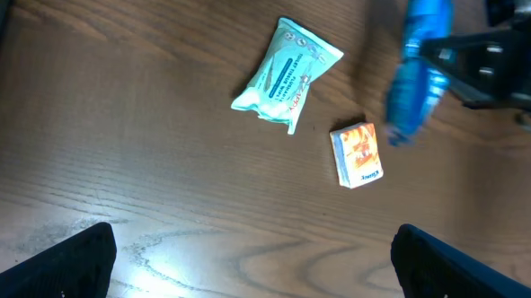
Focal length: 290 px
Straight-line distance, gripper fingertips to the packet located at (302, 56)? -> roughly 26.8 centimeters
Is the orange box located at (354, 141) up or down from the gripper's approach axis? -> Go down.
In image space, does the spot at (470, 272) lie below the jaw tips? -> Yes.
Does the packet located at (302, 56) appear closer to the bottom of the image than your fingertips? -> No.
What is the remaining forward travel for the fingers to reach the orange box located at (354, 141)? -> Around 25.3 centimeters to go.
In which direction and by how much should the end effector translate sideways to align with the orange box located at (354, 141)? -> It comes to 12.7 centimeters to the right.
